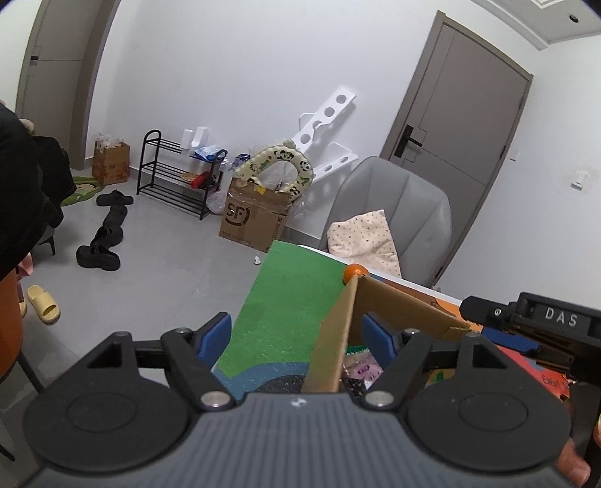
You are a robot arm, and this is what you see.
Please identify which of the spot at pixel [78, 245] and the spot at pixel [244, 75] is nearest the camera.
spot at pixel [78, 245]
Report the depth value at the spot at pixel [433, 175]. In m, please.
1.74
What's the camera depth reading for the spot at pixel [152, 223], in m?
1.67
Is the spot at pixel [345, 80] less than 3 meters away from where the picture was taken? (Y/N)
Y
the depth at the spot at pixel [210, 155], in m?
1.68
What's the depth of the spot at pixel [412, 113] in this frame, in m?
1.58
